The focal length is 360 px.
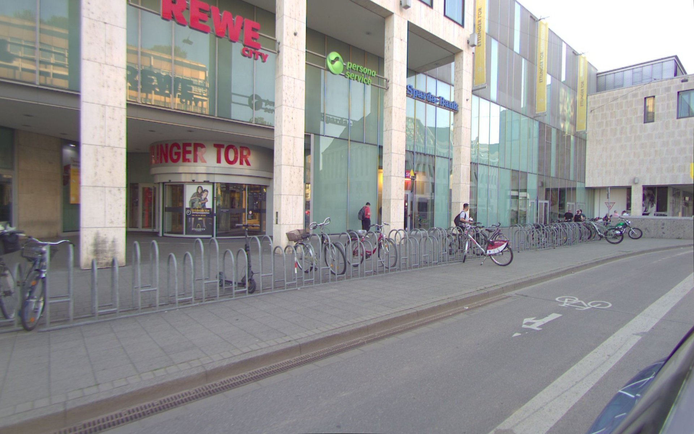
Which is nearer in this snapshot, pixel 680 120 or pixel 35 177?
pixel 35 177

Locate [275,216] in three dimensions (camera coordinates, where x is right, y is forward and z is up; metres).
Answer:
(-2.14, 11.59, -0.12)

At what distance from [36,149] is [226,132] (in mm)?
7896

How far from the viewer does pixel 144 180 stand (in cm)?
1938

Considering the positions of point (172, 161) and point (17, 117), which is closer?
point (17, 117)

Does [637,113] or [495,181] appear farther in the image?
[637,113]

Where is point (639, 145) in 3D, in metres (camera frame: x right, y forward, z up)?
(29.86, 36.04, 6.49)

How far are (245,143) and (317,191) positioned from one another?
12.5ft

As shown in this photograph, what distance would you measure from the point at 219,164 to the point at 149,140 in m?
3.48

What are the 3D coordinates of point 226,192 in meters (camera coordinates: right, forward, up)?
(-6.47, 20.09, 1.07)

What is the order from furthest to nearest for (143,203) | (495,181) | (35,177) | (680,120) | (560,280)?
1. (680,120)
2. (495,181)
3. (143,203)
4. (35,177)
5. (560,280)

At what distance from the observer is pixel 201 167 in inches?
607

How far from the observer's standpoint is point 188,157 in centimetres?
1533

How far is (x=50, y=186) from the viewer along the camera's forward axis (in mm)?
15216

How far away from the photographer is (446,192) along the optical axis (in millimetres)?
22588

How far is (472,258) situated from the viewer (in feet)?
35.3

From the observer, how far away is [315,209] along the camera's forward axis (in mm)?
16168

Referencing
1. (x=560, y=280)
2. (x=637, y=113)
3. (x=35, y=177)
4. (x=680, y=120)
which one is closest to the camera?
(x=560, y=280)

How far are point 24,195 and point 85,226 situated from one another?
9118 millimetres

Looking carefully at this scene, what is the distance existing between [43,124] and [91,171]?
24.7ft

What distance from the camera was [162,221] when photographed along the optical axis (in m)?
16.5

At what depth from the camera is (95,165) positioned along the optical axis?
8222 millimetres

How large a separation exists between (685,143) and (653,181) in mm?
4002
